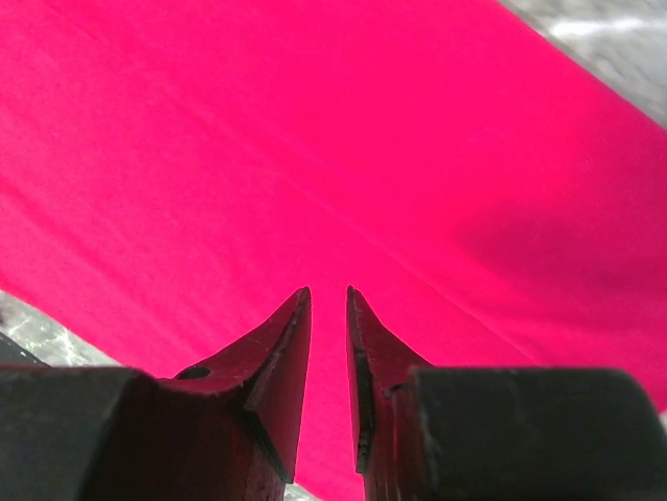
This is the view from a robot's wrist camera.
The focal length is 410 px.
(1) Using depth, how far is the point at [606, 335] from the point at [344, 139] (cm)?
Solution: 16cm
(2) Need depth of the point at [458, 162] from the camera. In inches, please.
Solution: 7in
